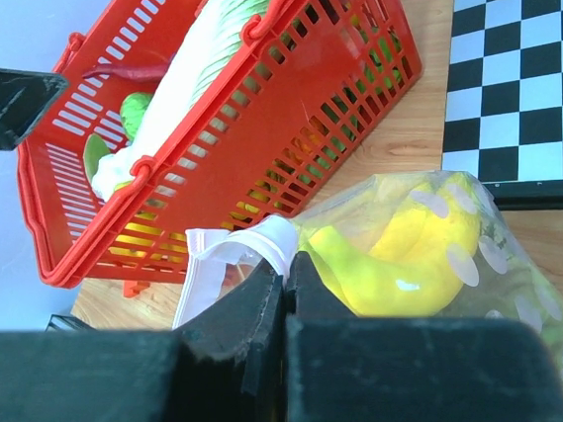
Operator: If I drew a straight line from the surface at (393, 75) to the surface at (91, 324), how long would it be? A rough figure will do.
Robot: approximately 64 centimeters
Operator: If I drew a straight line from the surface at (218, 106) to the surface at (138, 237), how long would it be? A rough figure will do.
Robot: approximately 15 centimeters
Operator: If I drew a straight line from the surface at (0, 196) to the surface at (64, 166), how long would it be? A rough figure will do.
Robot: approximately 27 centimeters
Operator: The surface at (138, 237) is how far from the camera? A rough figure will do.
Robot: approximately 42 centimeters
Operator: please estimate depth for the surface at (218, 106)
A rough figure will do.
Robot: approximately 36 centimeters
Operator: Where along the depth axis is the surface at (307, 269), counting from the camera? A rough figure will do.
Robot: approximately 12 centimeters
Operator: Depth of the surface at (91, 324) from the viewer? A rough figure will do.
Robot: approximately 76 centimeters
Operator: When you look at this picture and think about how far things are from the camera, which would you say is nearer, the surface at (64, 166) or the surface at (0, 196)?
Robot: the surface at (64, 166)
